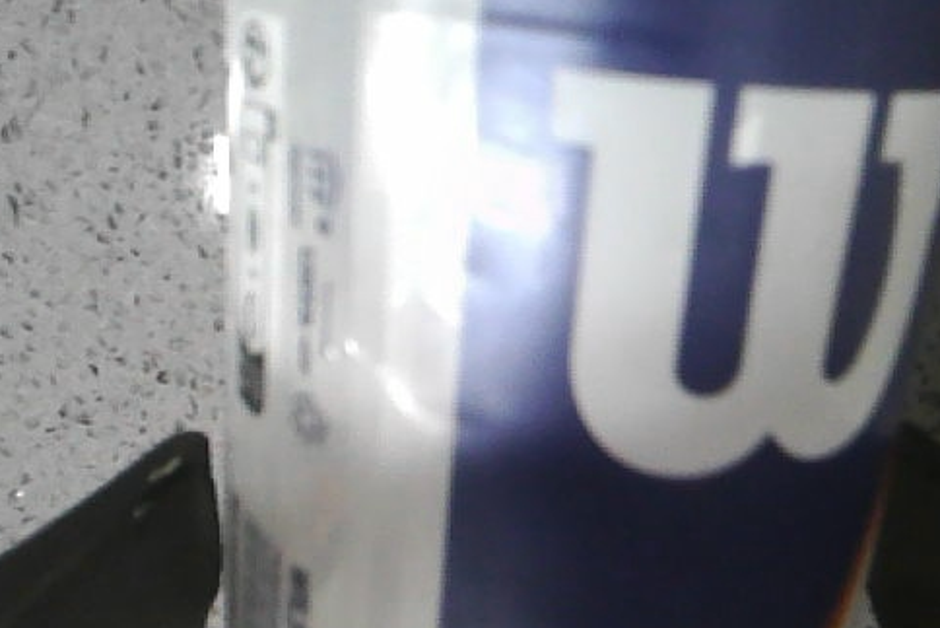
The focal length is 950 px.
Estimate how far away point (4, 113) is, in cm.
15.8
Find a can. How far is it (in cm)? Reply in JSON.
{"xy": [599, 74], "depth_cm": 6.7}
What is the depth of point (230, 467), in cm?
9.2
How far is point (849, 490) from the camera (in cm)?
8.8
